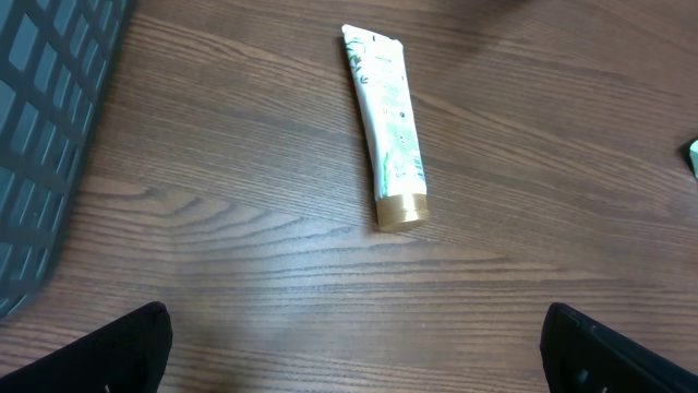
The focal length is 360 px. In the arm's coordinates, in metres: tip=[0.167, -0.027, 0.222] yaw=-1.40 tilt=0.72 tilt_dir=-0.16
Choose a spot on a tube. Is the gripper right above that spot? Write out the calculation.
Tube: at (374, 50)
Going straight down, the gripper lands at: (276, 290)
Offset right in the picture ≈ 0.083 m
Offset up in the picture ≈ 0.234 m
Picture right, in the arm's axes = (cos(yaw), sin(yaw)) = (cos(-1.40), sin(-1.40)) = (0.170, -0.985)
Picture up, in the arm's axes = (-sin(yaw), cos(yaw)) = (0.985, 0.170)
Move = offset right × picture right + offset up × picture up = 0.083 × (0.170, -0.985) + 0.234 × (0.985, 0.170) = (0.245, -0.042) m
Goal = tip + move = (0.167, -0.027) + (0.245, -0.042) = (0.412, -0.069) m
Length of the move = √(0.245² + (-0.042)²) = 0.249 m
Lined up (within 0.02 m)? 0.249 ≥ 0.02, so no
